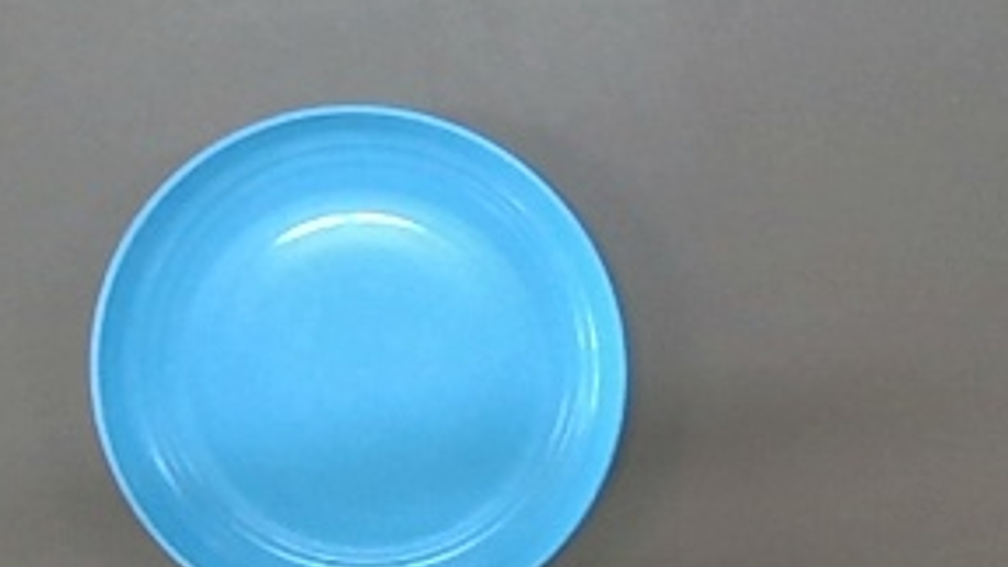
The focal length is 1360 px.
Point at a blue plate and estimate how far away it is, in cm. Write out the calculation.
Pixel: (358, 369)
Endpoints: (89, 369), (628, 369)
Size in pixels = 628 - 89 = 539 px
Physical size ≈ 19.8 cm
Distance from the camera = focal length * physical size / size in pixels = 1360 * 19.8 / 539 = 50.0 cm
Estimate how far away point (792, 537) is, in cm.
53.8
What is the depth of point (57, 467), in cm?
52.8
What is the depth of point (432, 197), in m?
0.505
